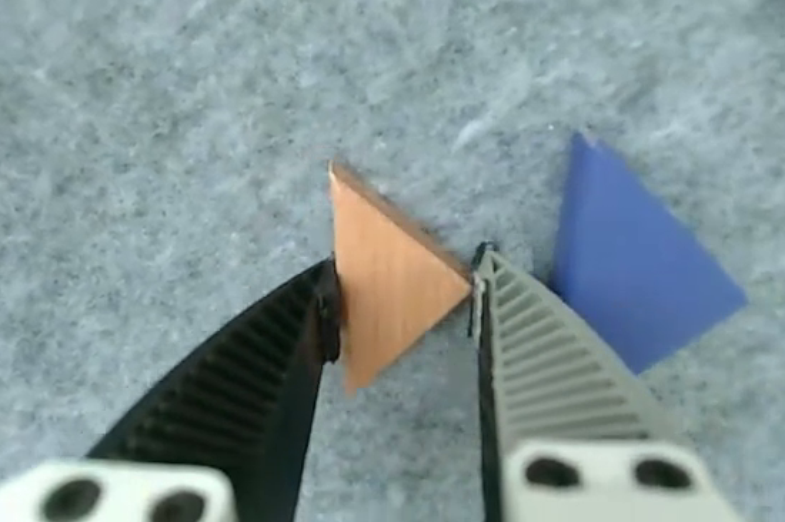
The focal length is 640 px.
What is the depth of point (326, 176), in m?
0.113
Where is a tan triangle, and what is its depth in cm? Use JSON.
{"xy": [383, 268], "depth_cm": 11.3}
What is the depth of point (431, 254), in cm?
11.1
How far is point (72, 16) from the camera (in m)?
0.101
